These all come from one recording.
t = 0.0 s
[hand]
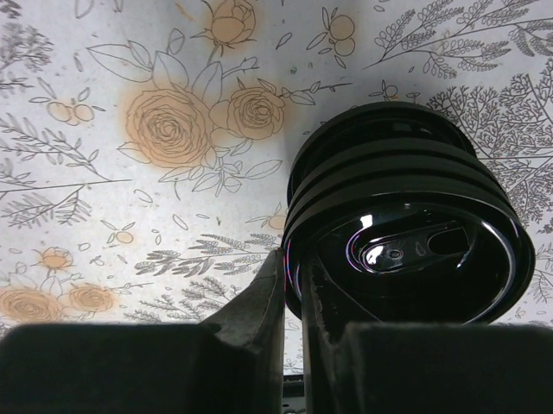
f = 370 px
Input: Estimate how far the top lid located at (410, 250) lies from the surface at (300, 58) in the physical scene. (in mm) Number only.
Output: 92
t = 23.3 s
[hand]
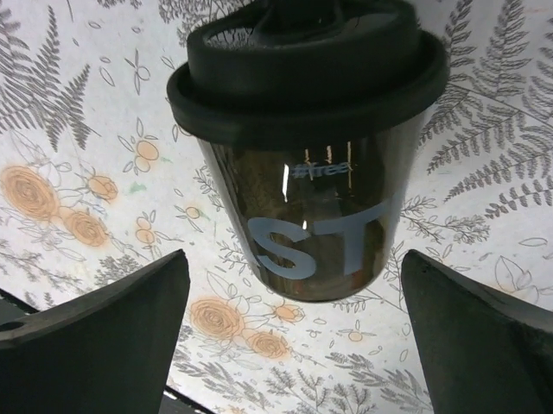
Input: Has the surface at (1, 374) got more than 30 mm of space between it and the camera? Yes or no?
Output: yes
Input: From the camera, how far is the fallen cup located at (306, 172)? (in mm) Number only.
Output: 104
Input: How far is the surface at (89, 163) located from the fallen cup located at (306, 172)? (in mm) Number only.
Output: 169
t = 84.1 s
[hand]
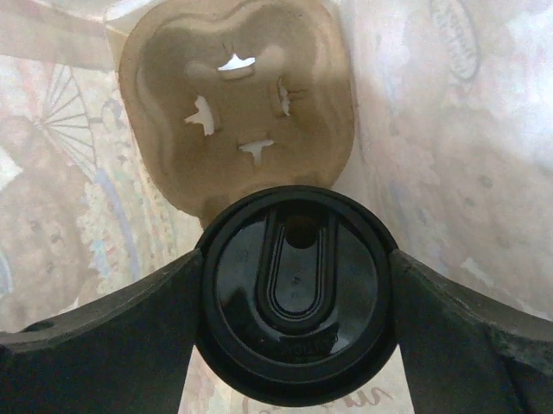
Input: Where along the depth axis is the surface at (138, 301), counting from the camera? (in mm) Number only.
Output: 92
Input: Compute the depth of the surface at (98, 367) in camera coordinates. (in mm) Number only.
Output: 73
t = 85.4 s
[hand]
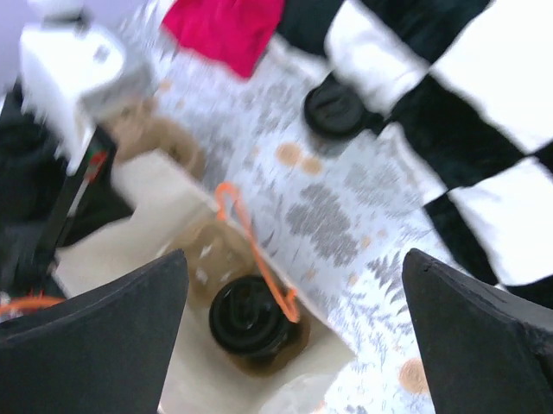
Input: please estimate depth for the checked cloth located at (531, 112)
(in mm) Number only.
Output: 381
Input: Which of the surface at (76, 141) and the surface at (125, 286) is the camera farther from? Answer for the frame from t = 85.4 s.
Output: surface at (76, 141)
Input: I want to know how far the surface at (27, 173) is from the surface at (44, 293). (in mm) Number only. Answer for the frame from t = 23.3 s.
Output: 111
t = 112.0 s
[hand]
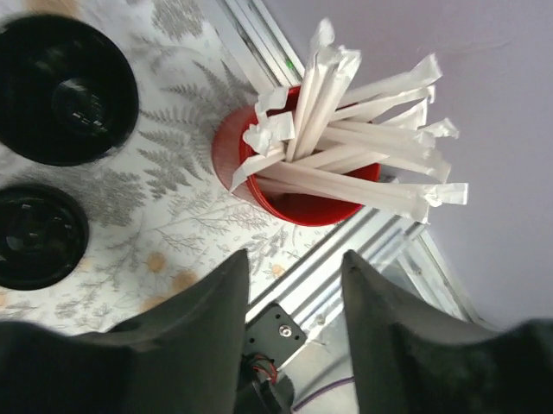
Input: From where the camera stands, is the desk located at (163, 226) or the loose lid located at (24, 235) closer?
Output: loose lid
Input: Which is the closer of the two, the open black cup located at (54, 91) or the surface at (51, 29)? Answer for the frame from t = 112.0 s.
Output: surface at (51, 29)
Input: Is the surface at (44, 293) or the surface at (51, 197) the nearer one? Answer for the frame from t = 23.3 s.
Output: surface at (51, 197)
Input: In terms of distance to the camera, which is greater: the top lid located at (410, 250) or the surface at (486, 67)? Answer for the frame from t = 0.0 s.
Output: surface at (486, 67)
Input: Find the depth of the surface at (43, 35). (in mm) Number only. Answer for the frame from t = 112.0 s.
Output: 236
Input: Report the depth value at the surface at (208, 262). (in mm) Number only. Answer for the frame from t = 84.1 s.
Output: 140
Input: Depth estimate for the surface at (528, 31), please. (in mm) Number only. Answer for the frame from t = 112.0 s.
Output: 217
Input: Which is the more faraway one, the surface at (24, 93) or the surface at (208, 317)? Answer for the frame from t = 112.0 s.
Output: surface at (24, 93)
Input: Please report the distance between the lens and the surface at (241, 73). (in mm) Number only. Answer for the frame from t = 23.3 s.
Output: 96
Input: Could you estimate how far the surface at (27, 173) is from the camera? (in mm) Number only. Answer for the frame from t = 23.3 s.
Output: 239
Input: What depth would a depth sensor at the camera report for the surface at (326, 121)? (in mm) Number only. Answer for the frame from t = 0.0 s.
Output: 178
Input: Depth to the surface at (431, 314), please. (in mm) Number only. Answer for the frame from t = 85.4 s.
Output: 116
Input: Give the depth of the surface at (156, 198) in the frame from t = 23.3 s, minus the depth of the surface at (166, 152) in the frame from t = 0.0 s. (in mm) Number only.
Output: 39
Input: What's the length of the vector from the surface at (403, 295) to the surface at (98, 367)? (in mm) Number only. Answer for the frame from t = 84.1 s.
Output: 90
